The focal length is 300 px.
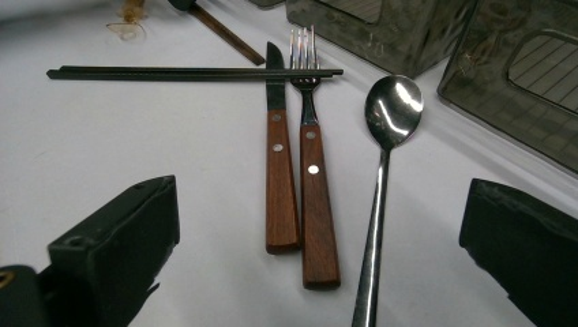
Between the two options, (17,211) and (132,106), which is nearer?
(17,211)

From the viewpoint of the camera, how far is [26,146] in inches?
7.91

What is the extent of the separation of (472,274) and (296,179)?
0.096 meters

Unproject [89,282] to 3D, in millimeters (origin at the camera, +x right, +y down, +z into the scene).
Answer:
(-35, 21, 52)

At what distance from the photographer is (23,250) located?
151 millimetres

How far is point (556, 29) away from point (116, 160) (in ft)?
0.811

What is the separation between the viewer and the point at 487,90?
0.177 metres

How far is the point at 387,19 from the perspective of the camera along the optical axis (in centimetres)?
20.5

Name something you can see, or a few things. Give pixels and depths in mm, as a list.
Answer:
- spoon (391,111): 184 mm
- knife (278,184): 155 mm
- fork (316,205): 147 mm

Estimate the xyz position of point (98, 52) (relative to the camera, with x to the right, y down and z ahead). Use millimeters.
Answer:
(-180, -105, 278)

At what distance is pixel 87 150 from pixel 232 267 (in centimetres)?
13.3

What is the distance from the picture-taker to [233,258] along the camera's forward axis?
0.466 feet

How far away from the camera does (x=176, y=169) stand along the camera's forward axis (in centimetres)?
18.0

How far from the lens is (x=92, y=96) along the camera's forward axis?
0.233m

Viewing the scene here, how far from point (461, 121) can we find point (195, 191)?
172mm

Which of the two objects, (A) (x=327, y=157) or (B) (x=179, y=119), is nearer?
(A) (x=327, y=157)

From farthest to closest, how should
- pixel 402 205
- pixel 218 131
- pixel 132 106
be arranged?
pixel 132 106
pixel 218 131
pixel 402 205

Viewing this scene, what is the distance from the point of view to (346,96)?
21.5 centimetres
